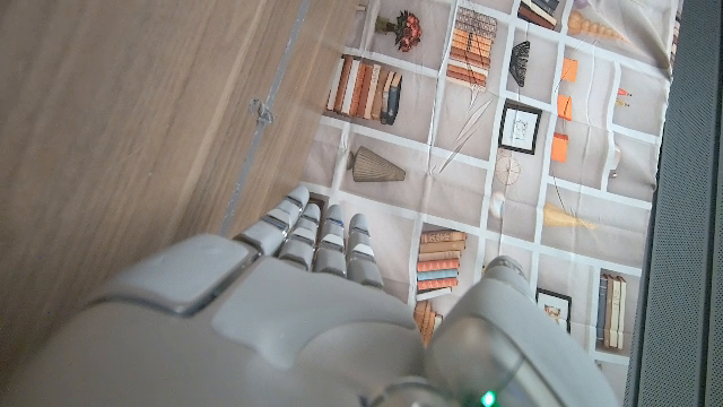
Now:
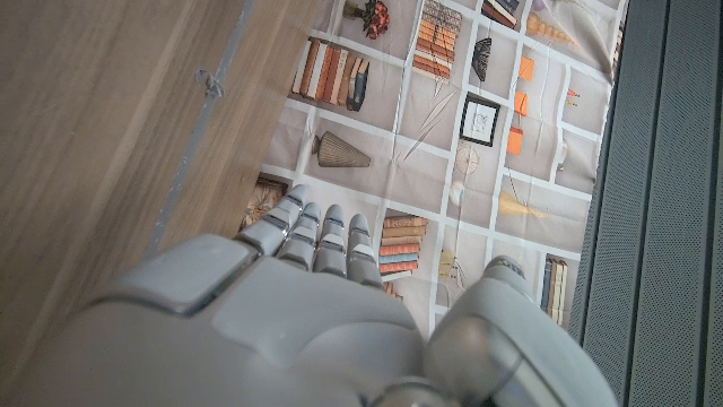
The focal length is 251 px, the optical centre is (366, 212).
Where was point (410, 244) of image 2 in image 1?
[449, 260]
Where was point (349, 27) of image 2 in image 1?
[381, 42]
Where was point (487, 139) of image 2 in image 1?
[528, 147]
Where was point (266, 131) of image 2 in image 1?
[303, 150]
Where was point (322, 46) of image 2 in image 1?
[355, 63]
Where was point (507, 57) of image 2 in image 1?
[548, 59]
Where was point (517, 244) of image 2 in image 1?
[567, 259]
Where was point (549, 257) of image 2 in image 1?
[604, 272]
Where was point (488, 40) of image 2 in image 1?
[526, 43]
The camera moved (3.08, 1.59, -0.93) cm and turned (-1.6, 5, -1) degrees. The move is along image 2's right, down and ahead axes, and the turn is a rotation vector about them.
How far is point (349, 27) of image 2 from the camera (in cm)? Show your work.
Same point in image 1: (381, 42)
Lens distortion: small, but non-square pixels can throw off triangulation
Depth by eye ≈ 60.2 cm
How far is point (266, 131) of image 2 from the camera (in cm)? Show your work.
Same point in image 1: (303, 150)
Lens distortion: small
Corrected for the turn = (303, 150) rotated by (1.6, -5, 1) degrees = (280, 139)
Disparity in x = 280 - 266 = 14 px
Pixels from centre = 280 - 366 = -86 px
Depth = (focal length × move right - pixels from centre × move ahead) / disparity = (251 × 3.08 - (-86) × (-0.93)) / 14 = (773.08 - 79.98) / 14 = 693.1 / 14 = 49.5 cm
